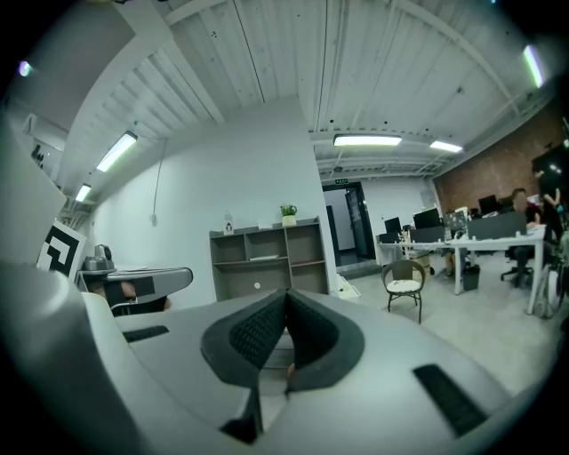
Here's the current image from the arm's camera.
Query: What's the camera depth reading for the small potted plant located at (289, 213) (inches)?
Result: 37.7in.
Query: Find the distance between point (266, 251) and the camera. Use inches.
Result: 41.8in.
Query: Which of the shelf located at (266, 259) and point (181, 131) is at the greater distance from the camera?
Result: Point (181, 131).
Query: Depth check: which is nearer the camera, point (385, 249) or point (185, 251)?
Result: Point (185, 251).
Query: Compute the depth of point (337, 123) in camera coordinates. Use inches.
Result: 69.8in.
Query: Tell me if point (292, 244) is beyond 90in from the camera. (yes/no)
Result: No.
